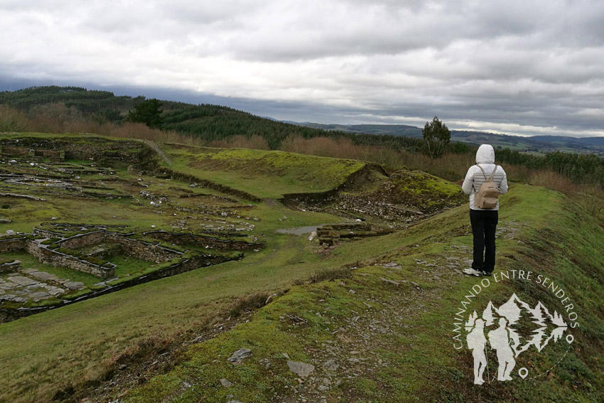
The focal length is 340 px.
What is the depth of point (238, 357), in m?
5.312
